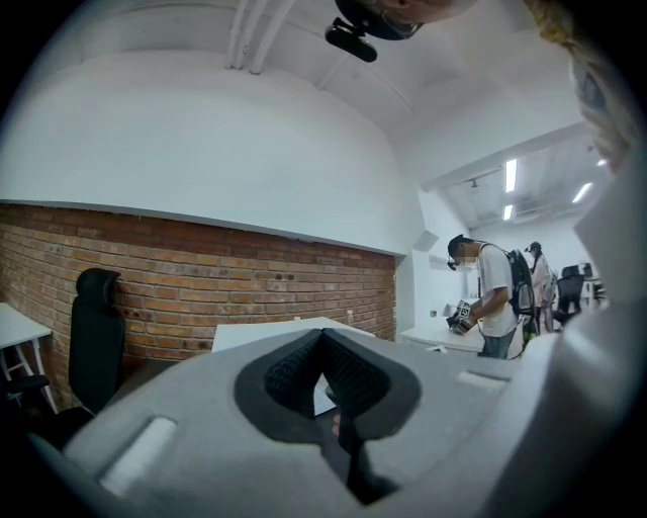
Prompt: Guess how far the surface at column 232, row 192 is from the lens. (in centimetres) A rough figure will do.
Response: 63 cm

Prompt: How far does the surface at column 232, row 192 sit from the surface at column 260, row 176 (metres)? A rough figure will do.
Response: 0.18 m

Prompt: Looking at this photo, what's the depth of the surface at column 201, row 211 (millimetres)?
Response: 547 mm

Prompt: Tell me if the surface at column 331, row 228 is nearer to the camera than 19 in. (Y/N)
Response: N

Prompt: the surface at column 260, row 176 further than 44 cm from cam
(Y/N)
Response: Y

